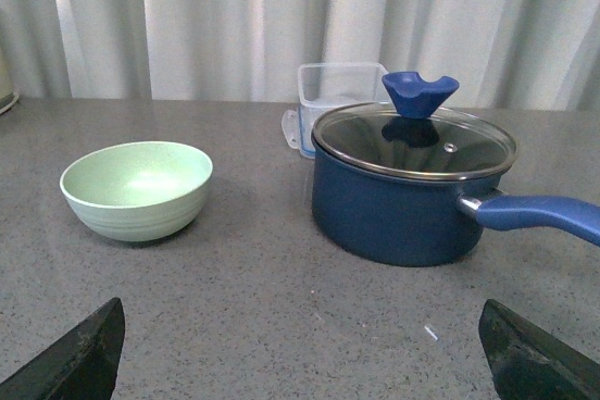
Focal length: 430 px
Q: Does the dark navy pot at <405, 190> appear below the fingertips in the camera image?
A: no
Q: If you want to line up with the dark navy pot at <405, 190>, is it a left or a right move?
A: right
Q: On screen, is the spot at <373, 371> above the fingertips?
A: no
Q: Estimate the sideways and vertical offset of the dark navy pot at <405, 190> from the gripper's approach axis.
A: right by 4.0 inches, down by 3.0 inches
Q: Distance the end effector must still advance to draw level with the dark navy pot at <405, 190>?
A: approximately 8.2 inches
